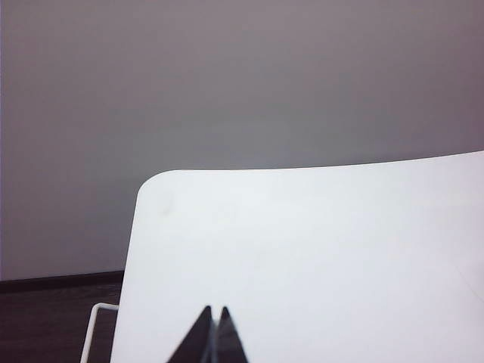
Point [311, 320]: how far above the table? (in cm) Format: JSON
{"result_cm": 0.0}
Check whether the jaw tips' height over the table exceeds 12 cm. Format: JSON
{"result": true}
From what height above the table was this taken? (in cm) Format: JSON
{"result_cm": 28.3}
